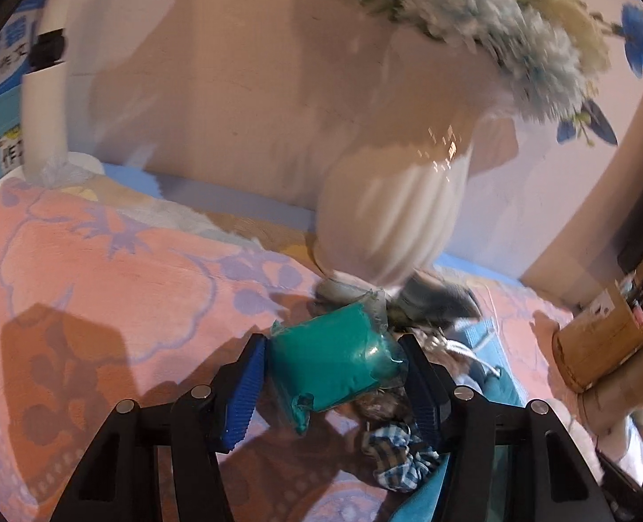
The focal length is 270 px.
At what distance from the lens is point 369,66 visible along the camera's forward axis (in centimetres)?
17.3

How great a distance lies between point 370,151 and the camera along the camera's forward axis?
5.61 inches

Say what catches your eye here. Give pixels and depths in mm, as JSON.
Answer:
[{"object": "teal plastic-wrapped soft pack", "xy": [334, 363], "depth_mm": 98}]

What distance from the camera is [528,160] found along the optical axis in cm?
22.2

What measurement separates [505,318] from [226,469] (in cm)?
28.0

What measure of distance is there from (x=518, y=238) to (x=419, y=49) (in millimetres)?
305

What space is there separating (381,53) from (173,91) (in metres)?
0.17

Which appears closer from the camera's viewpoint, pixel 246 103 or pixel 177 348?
pixel 177 348

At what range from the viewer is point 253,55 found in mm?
164

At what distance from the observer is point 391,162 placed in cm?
13.5

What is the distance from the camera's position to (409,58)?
0.381ft

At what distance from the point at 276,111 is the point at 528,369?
0.33 metres

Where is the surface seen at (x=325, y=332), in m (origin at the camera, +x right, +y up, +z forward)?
(0.002, -0.029, 0.106)

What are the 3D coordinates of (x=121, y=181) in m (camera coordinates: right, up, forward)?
(-0.182, 0.073, 0.191)

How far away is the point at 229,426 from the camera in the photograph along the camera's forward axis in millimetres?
64

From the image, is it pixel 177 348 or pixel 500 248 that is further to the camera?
pixel 500 248

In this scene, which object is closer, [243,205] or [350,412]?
[350,412]

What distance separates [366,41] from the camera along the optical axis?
0.519 ft
